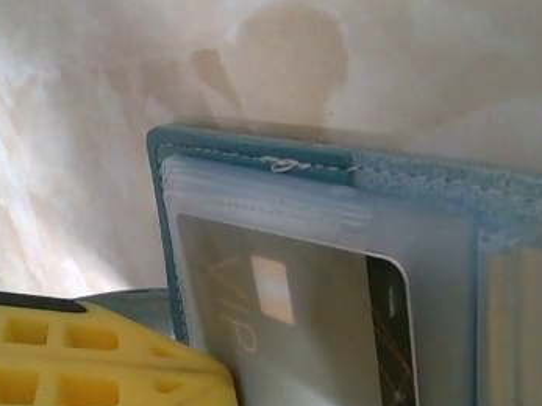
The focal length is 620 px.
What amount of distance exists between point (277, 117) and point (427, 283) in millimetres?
41

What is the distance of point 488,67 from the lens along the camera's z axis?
2.97 inches

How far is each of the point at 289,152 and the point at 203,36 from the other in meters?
0.03

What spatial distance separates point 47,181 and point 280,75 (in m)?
0.12

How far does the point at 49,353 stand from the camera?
0.11m

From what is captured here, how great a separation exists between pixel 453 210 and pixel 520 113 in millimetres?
14

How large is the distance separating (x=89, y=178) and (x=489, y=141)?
0.407 ft

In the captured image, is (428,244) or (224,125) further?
(224,125)

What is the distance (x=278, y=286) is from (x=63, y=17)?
0.319 ft

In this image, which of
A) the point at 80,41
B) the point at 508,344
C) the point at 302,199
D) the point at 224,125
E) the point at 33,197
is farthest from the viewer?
the point at 33,197

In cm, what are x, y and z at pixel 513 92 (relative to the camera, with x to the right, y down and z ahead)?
(2.9, -1.3, 7.4)

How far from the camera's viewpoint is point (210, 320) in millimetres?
124

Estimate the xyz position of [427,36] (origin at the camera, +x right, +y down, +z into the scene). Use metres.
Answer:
(0.020, -0.022, 0.081)

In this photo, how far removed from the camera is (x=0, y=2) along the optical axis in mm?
185

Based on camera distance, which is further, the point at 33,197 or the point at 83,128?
the point at 33,197

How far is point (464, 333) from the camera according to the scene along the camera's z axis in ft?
0.26

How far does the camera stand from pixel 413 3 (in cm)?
8.1

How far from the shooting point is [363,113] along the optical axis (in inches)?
3.65

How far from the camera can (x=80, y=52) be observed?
156 mm

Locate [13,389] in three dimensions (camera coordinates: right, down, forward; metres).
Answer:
(-0.043, 0.032, 0.102)

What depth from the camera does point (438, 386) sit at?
83mm

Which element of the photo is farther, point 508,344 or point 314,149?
point 314,149

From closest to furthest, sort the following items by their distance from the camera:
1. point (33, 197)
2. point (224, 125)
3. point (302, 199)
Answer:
point (302, 199) → point (224, 125) → point (33, 197)
